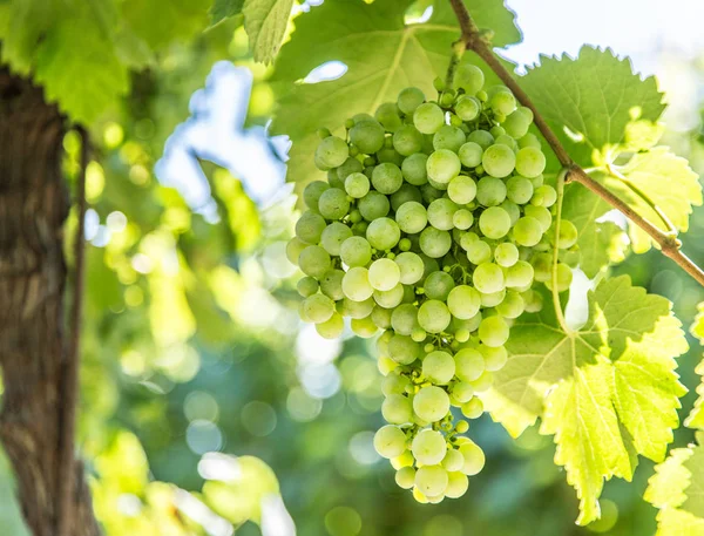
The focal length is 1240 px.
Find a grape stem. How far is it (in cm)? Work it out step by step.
Position in the image: (557, 252)
Edge pixels: (562, 330), (563, 168)
Apparent size = sqrt((563 - 562)^2 + (330 - 168)^2) = 162 px
True size: about 7.1 cm
Distance from the camera = focal length * true size / apparent size = 1240 * 7.1 / 162 = 54.3 cm
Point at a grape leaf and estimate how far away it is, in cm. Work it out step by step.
Position in the image: (595, 386)
Edge pixels: (579, 522), (640, 290)
Apparent size = sqrt((640 - 579)^2 + (522 - 290)^2) = 240 px
True size: about 10.6 cm
Distance from the camera = focal length * true size / apparent size = 1240 * 10.6 / 240 = 54.8 cm
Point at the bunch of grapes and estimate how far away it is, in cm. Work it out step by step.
Position in the image: (432, 262)
Edge pixels: (421, 501), (439, 82)
Apparent size = sqrt((439 - 421)^2 + (501 - 82)^2) = 419 px
True size: about 16.6 cm
Distance from the camera = focal length * true size / apparent size = 1240 * 16.6 / 419 = 49.1 cm
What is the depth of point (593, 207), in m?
0.578
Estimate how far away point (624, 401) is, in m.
0.545
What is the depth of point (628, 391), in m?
0.545
